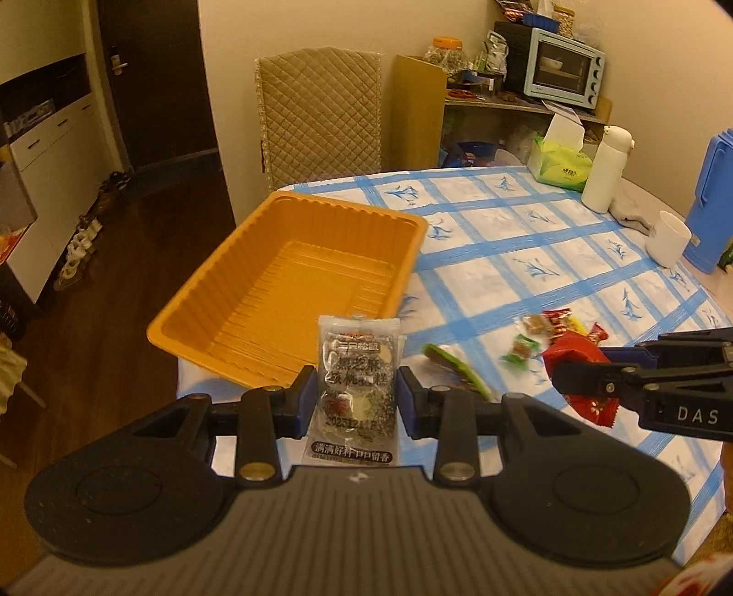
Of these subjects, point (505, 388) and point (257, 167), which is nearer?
point (505, 388)

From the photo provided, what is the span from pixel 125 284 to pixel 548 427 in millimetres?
1908

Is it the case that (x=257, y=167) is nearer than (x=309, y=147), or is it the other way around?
(x=309, y=147)

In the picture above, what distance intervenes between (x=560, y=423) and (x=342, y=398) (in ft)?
0.308

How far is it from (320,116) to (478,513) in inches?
47.54

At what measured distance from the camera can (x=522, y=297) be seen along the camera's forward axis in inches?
16.00

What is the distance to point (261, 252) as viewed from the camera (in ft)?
1.395

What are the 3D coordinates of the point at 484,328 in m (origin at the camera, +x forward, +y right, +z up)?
(0.373, 0.145, -0.044)

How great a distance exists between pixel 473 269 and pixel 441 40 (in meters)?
1.085

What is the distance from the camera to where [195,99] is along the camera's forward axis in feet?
7.372

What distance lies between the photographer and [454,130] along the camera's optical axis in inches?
54.80

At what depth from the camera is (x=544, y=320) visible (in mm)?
359

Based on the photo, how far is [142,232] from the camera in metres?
1.826

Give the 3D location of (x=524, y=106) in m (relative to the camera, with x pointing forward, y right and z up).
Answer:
(1.007, 0.606, 0.667)

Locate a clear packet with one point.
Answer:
(356,385)

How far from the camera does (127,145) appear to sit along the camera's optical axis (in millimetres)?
2340

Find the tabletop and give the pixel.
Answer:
[527,257]

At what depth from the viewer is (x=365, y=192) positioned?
1.911ft

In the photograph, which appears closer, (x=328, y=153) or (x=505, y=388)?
(x=505, y=388)

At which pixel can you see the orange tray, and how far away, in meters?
[293,294], 0.409 meters
